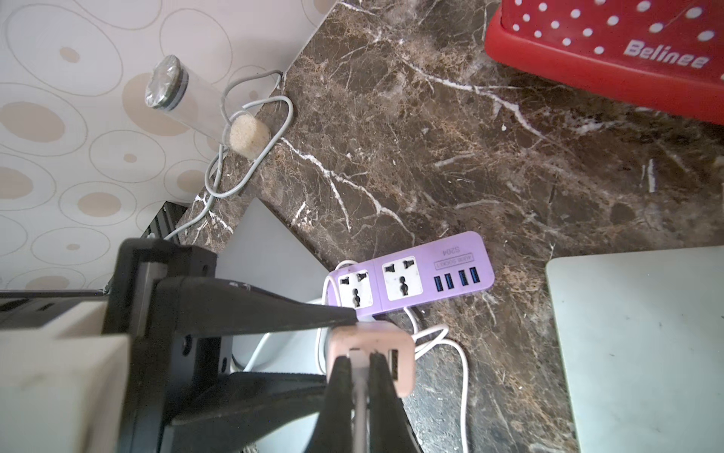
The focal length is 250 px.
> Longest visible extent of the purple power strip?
About 168 millimeters
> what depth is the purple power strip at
About 231 millimeters
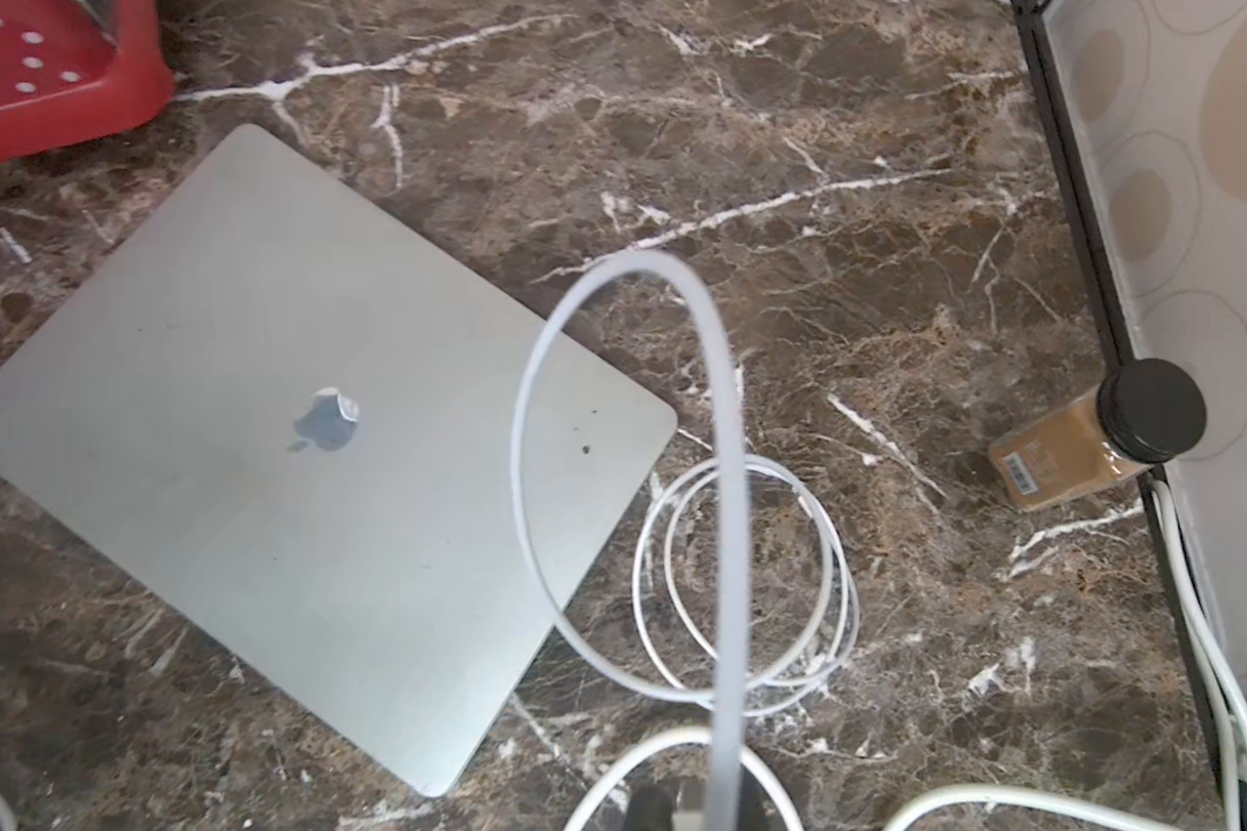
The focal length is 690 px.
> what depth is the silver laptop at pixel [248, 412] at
About 355 millimeters
